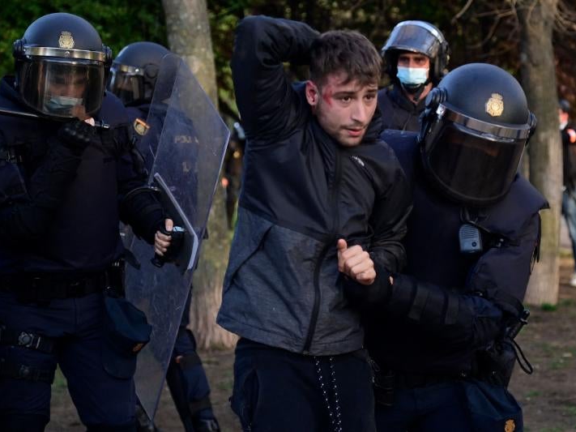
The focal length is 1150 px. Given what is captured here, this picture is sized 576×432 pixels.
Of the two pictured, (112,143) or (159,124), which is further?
(159,124)

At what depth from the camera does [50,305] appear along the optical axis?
433cm

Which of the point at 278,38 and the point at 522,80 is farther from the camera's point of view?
the point at 522,80

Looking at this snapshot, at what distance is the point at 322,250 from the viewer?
3.48 metres

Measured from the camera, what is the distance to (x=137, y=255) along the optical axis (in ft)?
17.5

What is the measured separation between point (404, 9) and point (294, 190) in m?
11.0

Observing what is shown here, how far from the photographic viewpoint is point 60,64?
432 cm

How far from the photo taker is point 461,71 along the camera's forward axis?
3.78 meters

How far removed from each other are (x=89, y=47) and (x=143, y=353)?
1380 mm

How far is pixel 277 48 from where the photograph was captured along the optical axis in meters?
3.47

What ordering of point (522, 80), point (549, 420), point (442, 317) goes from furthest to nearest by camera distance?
1. point (522, 80)
2. point (549, 420)
3. point (442, 317)

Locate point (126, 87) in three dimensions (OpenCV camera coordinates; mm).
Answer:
(-926, -740, 6597)

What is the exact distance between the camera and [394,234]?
3623 millimetres

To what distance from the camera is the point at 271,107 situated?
351cm

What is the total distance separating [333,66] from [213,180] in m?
1.35

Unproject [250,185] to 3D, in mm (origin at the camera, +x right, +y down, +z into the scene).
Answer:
(-117, -96, 3599)

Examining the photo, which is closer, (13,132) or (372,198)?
(372,198)

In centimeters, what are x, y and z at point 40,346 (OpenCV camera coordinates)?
(-92, 49, 428)

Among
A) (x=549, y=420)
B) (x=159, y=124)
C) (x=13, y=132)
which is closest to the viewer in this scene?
(x=13, y=132)

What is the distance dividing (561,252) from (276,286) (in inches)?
552

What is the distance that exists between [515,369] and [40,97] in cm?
494

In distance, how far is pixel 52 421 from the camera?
6.71 metres

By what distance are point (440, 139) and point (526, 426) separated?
341cm
